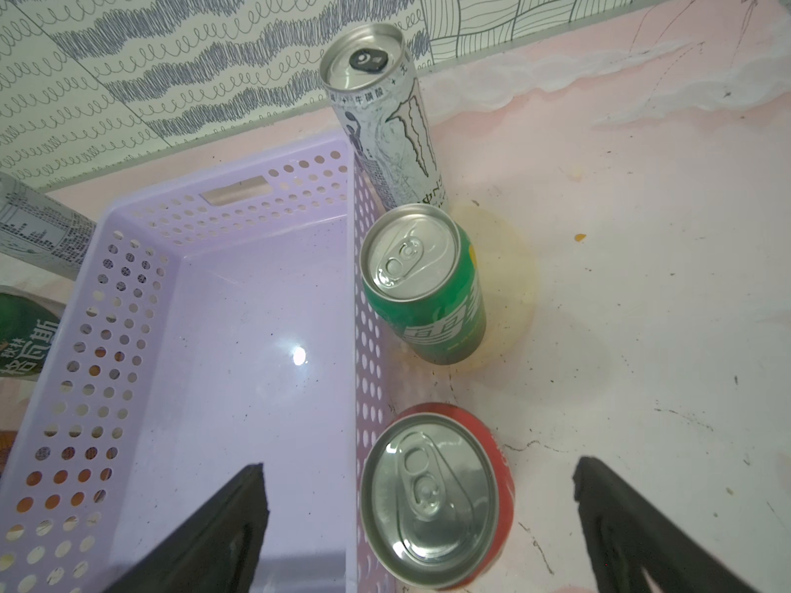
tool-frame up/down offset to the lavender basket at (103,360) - 90 millimeters down
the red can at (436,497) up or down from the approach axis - down
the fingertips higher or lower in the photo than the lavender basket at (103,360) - lower
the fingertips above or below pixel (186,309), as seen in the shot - below
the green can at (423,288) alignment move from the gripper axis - 1 millimeter to the right; 16 millimeters up
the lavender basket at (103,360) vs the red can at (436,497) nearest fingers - the red can
